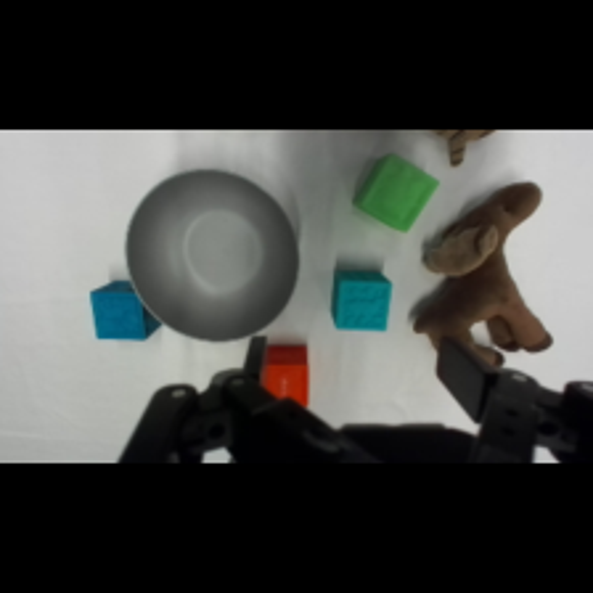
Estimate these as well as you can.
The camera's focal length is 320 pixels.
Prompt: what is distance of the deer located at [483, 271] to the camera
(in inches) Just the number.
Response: 13.3

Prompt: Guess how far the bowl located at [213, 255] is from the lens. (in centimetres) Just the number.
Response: 38.3

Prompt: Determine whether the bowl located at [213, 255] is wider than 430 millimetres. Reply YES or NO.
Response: NO

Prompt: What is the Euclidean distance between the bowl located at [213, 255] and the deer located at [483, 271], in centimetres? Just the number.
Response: 30.1

